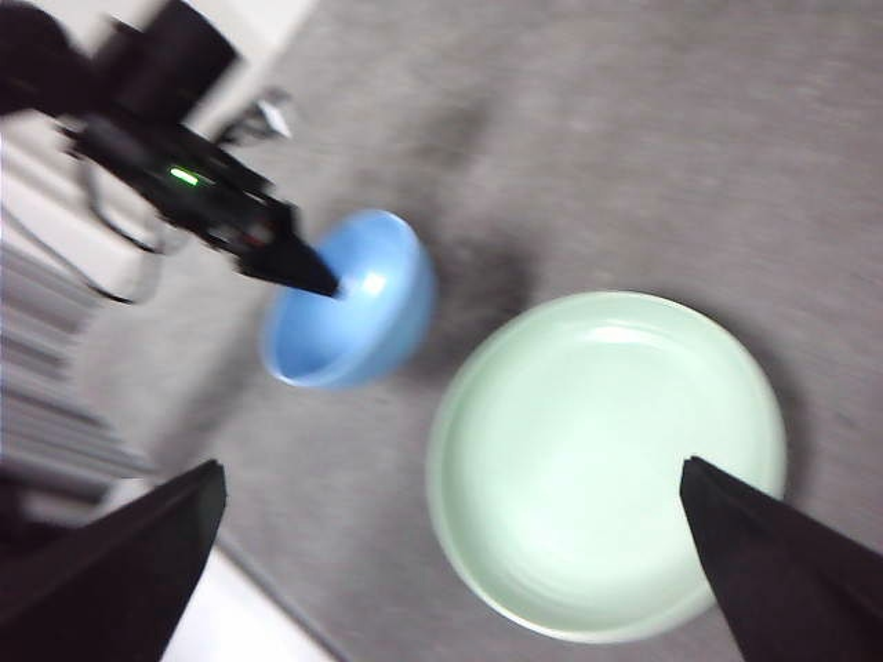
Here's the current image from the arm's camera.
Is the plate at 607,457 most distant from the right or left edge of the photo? left
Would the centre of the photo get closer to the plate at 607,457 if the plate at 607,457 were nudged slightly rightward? no
